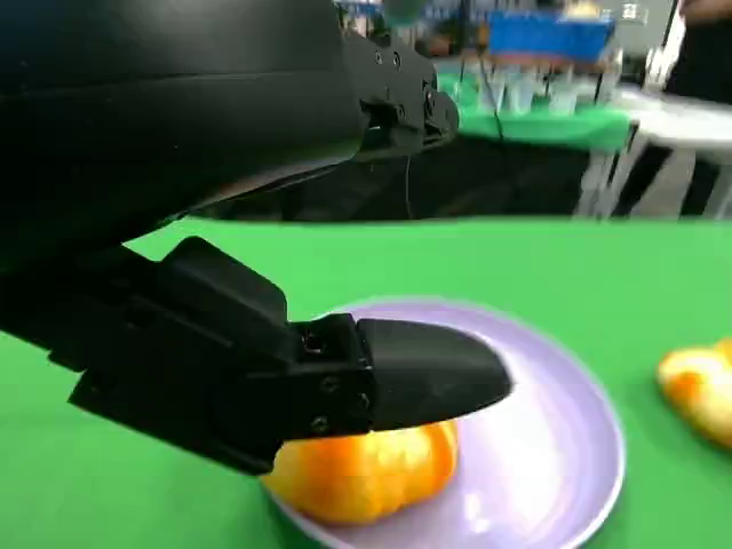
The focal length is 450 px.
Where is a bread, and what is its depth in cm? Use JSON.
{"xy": [349, 479], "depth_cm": 18.0}
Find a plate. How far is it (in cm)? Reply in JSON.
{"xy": [538, 480], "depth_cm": 22.4}
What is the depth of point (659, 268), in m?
0.461
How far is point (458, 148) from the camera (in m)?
0.858
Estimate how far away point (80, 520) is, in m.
0.202
